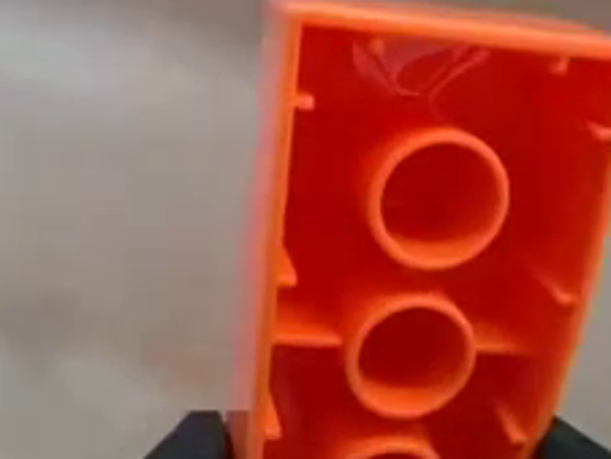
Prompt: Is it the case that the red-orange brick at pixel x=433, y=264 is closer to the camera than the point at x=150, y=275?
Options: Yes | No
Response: Yes

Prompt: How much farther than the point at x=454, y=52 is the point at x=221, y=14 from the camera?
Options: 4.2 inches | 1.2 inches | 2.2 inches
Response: 2.2 inches

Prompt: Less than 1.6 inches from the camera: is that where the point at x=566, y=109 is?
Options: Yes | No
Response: No

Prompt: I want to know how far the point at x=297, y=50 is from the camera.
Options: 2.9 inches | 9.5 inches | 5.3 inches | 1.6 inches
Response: 2.9 inches

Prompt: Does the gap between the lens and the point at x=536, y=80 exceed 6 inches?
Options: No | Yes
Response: No

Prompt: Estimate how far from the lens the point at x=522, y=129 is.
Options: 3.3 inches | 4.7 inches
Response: 3.3 inches

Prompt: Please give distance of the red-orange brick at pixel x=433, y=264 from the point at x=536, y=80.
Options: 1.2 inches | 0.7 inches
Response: 0.7 inches

